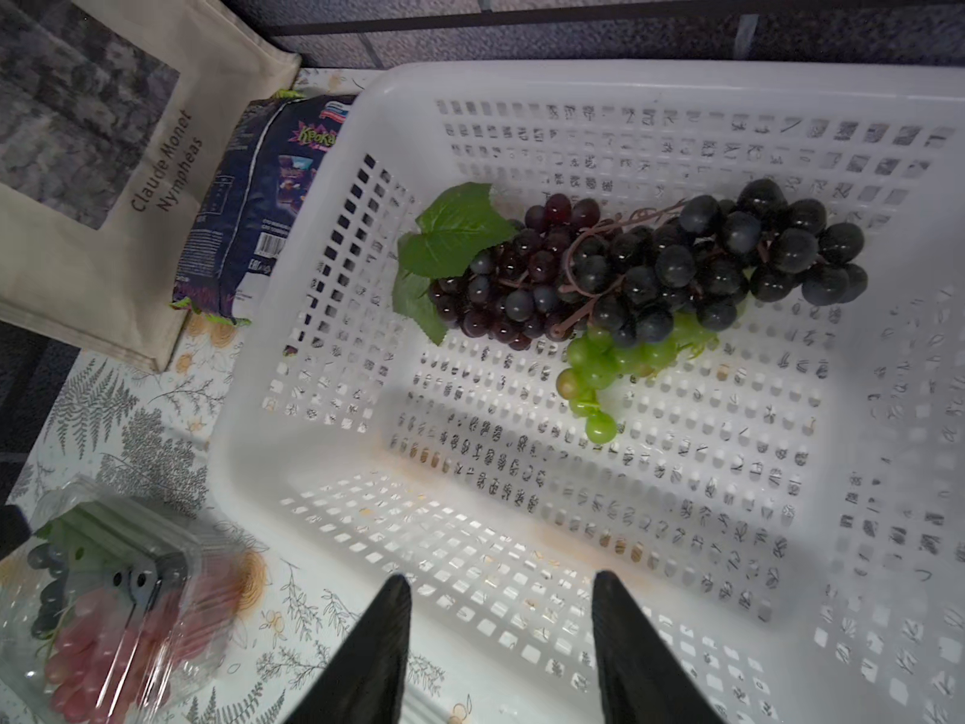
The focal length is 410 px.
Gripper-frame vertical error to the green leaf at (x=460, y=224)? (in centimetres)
4.7 up
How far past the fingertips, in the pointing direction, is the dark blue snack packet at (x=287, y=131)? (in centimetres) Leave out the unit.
32.8
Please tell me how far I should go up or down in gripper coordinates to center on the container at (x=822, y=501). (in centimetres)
6.6 down
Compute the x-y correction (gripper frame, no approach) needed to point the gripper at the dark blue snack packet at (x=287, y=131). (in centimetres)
18.1 left and 10.0 up
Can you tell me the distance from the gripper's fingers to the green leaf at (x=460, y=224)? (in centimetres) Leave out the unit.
21.5
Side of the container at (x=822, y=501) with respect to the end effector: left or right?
right
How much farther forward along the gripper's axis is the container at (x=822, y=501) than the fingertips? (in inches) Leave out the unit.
3.9
